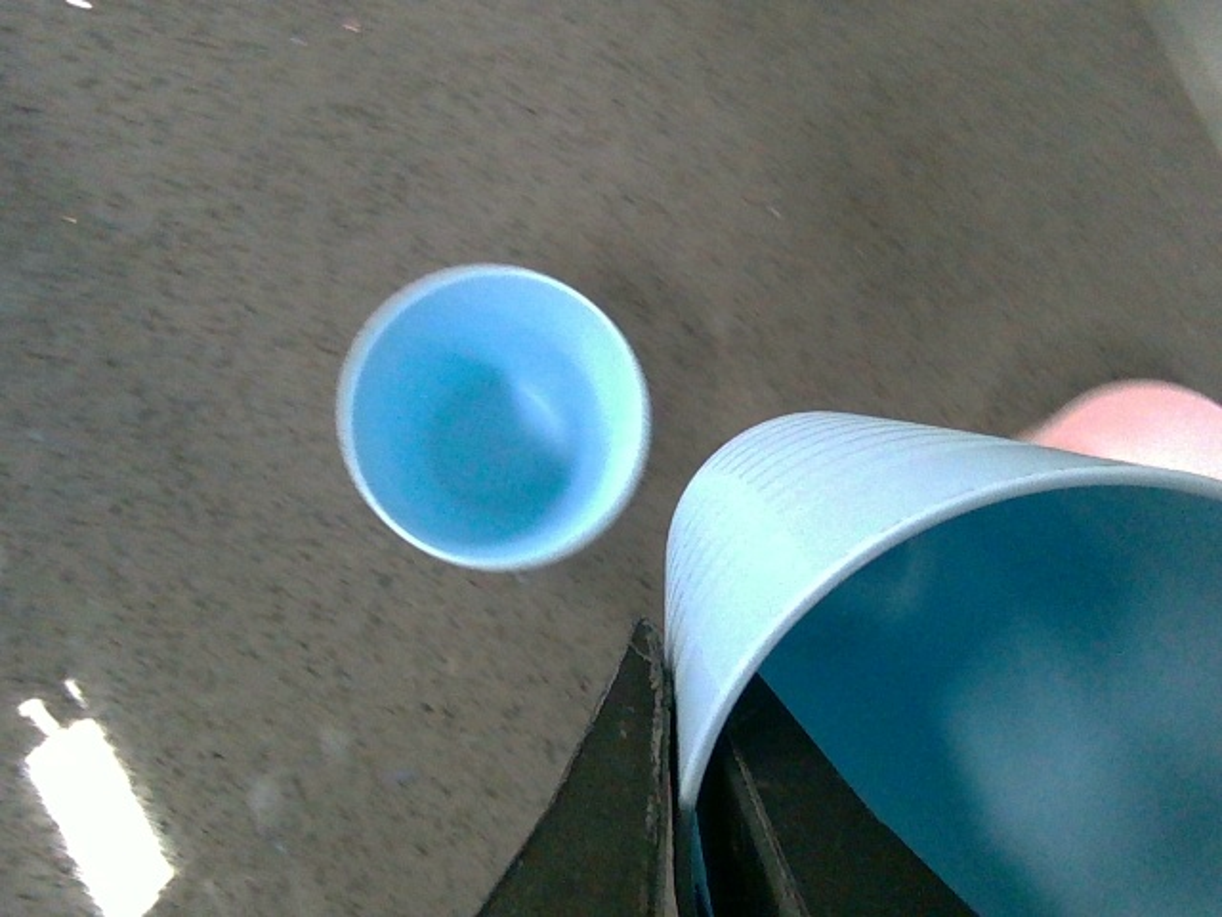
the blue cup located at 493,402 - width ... 8.0 cm
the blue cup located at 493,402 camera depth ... 27.1 cm
